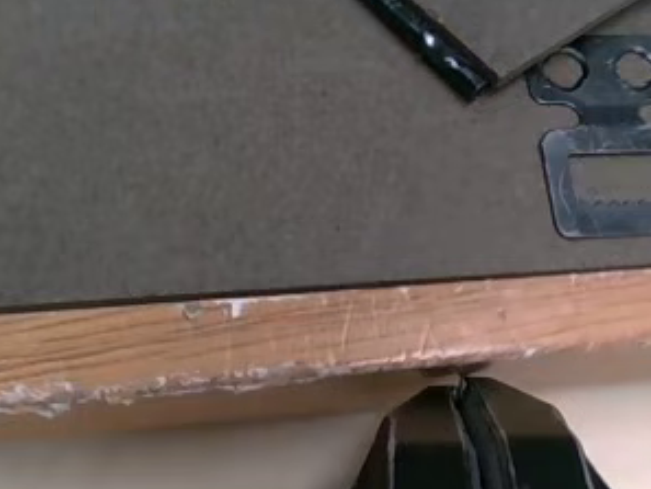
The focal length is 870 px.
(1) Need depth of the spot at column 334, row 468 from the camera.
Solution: I'd say 0.103 m.
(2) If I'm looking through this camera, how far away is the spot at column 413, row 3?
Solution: Roughly 0.108 m from the viewpoint.
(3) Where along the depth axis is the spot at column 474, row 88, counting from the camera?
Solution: It's 0.103 m away.
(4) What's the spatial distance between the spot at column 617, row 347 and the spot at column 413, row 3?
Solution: They're about 0.048 m apart.
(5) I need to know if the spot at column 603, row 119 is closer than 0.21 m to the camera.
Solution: Yes
